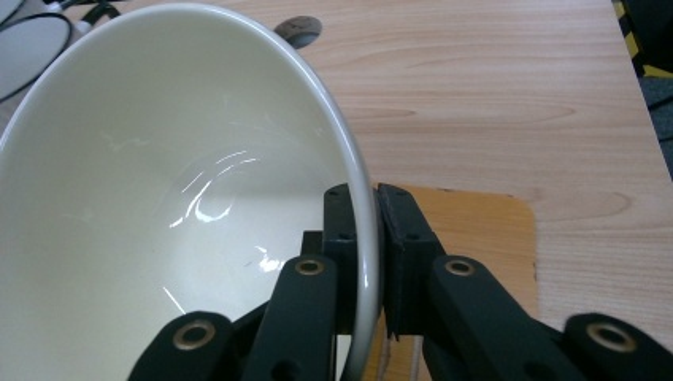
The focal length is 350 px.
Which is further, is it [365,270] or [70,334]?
[70,334]

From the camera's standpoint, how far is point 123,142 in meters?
0.16

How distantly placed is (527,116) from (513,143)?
2.4 cm

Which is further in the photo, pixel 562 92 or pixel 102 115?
pixel 562 92

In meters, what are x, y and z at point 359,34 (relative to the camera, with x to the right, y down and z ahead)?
(0.021, -0.134, 0.295)

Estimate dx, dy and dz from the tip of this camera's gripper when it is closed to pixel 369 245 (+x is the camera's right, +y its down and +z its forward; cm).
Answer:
(-0.2, 0.5, -3.7)

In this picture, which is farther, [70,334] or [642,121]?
[642,121]

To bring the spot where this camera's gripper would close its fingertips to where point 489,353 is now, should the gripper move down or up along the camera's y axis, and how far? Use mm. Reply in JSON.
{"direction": "down", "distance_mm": 16}

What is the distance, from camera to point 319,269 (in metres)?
0.07

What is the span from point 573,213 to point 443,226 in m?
0.07

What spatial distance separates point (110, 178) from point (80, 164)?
14 millimetres

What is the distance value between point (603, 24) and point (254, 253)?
0.29 meters

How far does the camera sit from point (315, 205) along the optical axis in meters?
0.16

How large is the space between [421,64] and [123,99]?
202mm

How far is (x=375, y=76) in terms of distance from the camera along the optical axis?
26.4 cm

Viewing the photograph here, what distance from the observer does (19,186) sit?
0.441ft

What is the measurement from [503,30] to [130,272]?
0.30 meters

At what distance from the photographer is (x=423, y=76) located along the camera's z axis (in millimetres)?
255

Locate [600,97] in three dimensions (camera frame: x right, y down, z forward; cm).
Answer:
(16.7, -5.8, 21.6)

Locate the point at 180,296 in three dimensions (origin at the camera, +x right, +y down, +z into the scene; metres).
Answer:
(-0.077, 0.053, 0.171)

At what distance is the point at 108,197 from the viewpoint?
16.7 cm

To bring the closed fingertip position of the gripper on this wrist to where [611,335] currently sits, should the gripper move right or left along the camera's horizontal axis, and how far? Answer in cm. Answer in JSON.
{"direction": "right", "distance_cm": 3.4}

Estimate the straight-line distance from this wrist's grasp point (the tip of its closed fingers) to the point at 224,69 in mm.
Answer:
75

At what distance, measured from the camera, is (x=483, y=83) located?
0.24 m

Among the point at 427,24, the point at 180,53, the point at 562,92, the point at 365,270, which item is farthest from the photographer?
the point at 427,24

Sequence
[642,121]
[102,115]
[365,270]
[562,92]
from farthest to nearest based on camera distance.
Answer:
[562,92] → [642,121] → [102,115] → [365,270]

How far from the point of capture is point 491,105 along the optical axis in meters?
0.23
